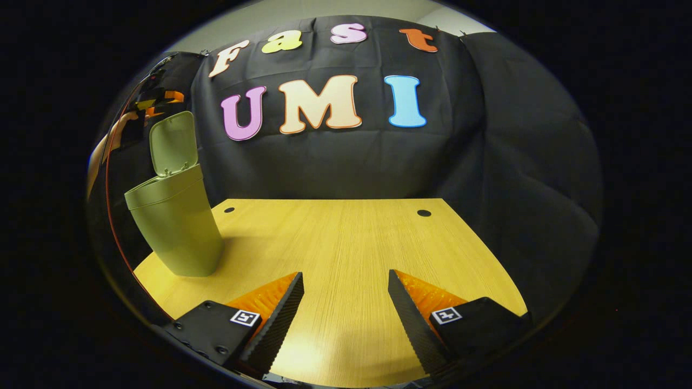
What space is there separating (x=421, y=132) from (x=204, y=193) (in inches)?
29.26

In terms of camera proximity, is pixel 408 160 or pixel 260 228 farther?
pixel 408 160

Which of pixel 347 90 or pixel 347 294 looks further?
pixel 347 90

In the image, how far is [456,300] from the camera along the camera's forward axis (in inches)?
3.32

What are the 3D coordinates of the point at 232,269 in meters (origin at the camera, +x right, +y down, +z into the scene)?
(-0.251, 0.151, 0.333)

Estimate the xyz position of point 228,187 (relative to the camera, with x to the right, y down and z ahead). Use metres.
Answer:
(-0.584, -0.144, 0.777)

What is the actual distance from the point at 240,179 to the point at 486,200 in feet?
3.87

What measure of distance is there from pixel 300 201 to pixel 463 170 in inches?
28.54

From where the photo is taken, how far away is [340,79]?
20.41 inches

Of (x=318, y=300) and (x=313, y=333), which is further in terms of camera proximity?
(x=318, y=300)

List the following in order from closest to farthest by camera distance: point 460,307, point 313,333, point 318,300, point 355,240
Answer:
point 460,307
point 313,333
point 318,300
point 355,240

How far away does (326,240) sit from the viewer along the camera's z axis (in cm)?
45.6

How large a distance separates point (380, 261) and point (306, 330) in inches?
8.93

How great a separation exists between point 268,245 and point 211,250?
156 millimetres

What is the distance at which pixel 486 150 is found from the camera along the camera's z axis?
0.55 metres

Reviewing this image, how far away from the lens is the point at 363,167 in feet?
2.23

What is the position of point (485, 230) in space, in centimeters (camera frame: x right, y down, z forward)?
(69.5, 10.3, 64.8)

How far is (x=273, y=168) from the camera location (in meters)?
0.72

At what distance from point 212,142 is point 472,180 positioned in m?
1.27

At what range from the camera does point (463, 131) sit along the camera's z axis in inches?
21.35

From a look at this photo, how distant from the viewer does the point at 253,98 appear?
568mm

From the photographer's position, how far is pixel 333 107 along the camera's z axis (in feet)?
1.89

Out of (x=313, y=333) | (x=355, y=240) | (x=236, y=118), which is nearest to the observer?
(x=313, y=333)
